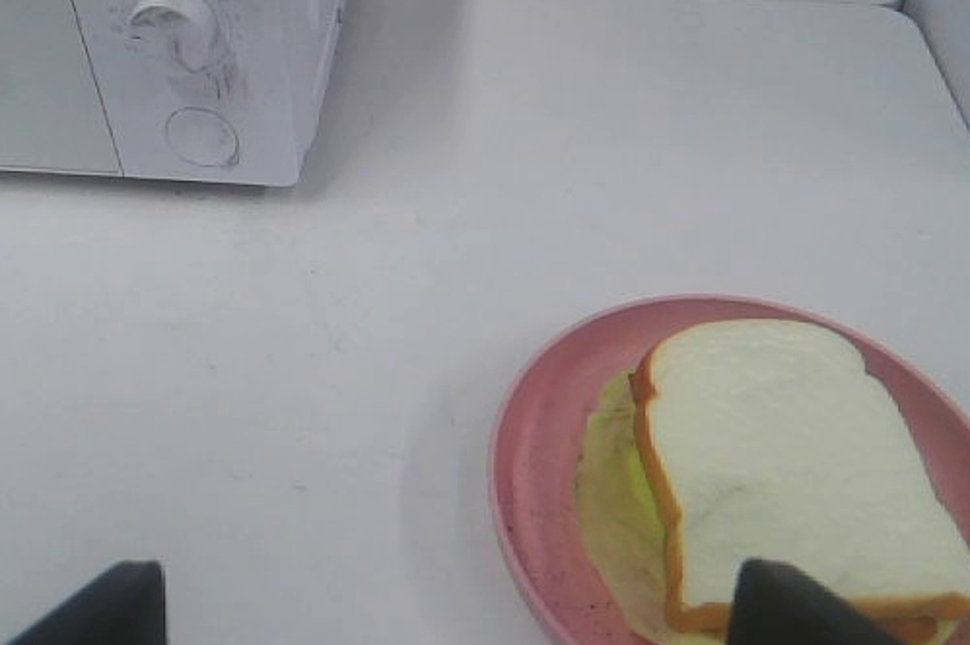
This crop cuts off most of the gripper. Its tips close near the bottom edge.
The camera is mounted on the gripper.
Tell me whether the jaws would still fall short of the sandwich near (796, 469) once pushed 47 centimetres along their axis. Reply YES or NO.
NO
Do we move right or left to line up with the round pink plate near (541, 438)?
right
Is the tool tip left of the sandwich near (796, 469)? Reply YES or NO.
YES
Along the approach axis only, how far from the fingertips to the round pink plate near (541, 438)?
28.4 centimetres
